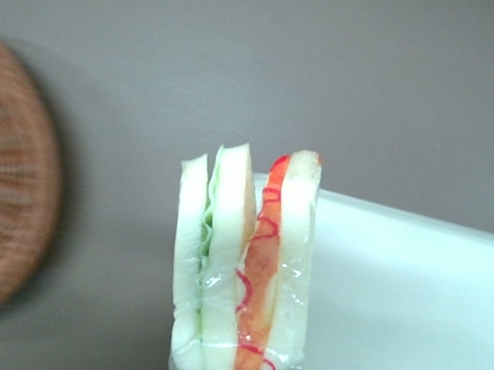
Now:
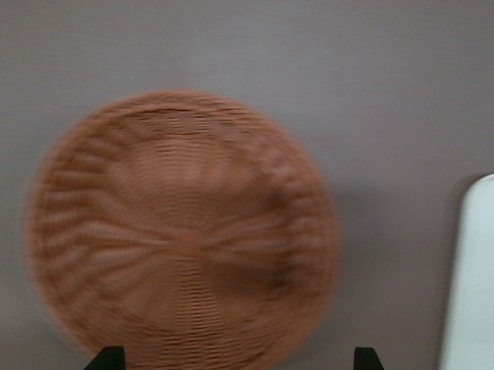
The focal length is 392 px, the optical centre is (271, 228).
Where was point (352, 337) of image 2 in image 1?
[91, 319]
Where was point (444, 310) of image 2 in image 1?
hidden
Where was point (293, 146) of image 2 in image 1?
[14, 74]
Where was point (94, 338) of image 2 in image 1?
out of view
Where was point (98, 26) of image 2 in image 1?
out of view
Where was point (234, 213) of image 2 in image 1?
out of view
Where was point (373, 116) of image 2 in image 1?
[144, 78]
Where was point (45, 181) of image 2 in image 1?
out of view
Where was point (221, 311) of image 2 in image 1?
out of view
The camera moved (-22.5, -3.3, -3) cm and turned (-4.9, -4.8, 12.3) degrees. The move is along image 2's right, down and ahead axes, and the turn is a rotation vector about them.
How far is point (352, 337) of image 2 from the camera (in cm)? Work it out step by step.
Match in image 1: (91, 319)
Lens distortion: small
Corrected for the turn = (91, 319) rotated by (4.9, 4.8, -12.3) degrees = (151, 313)
Disparity in x = 151 - 352 = -201 px
Pixels from centre = 151 - 271 = -120 px
Depth = (focal length × move right - pixels from centre × move ahead) / disparity = (392 × (-22.5) - (-120) × (-3)) / (-201) = (-8820 - 360) / (-201) = -9180 / (-201) = 45.7 cm
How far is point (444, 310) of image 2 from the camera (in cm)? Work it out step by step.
Match in image 1: hidden, so can't triangulate
Estimated depth ≈ 45.0 cm
